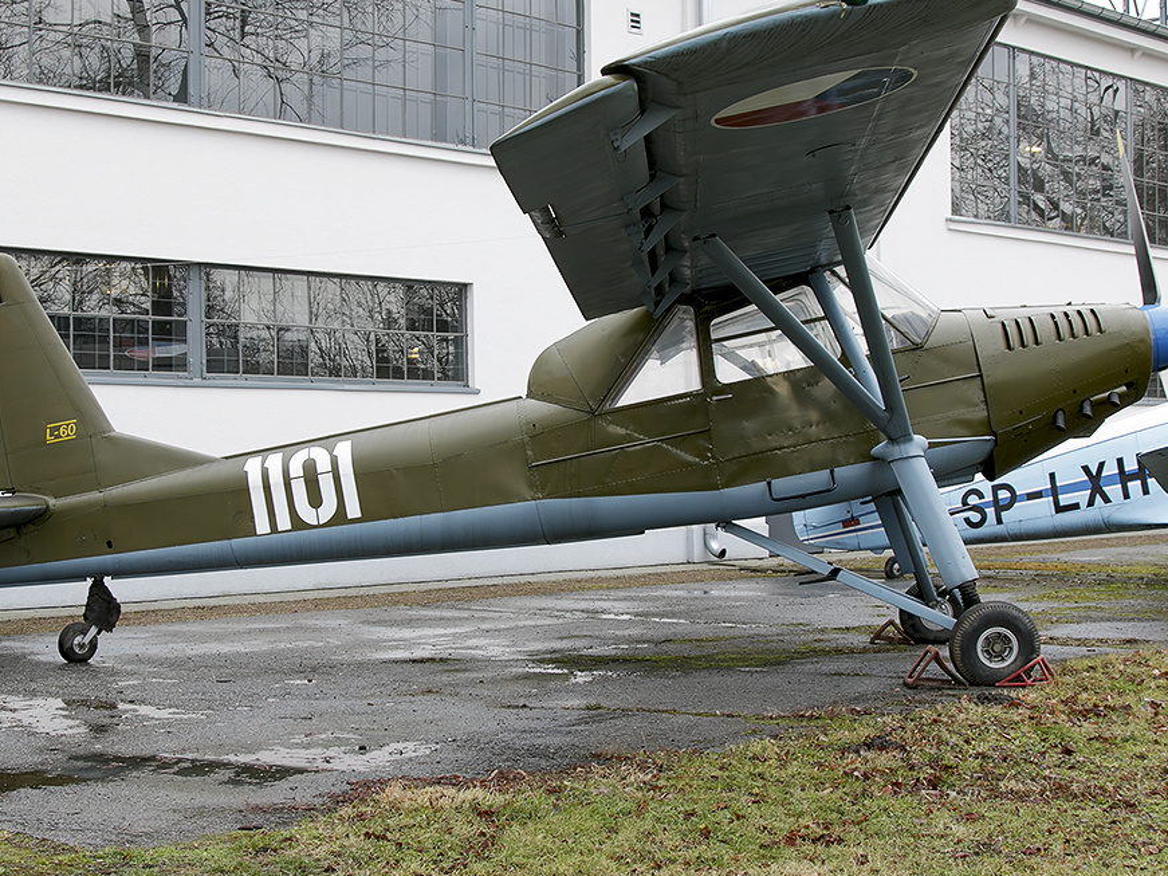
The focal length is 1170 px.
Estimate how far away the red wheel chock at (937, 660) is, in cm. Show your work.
Opposite edges: (902, 682), (966, 681)
Actual span ≈ 40.2 cm
Span in pixels = √((966 − 902)² + (682 − 681)²) = 64 px
Depth = focal length × actual span / span in pixels = 1170 × 40.2 / 64 = 734.9 cm
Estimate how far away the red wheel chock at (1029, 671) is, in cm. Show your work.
Opposite edges: (996, 686), (1044, 655)
Actual span ≈ 34.5 cm
Span in pixels = √((1044 − 996)² + (686 − 655)²) = 57 px
Depth = focal length × actual span / span in pixels = 1170 × 34.5 / 57 = 708.2 cm
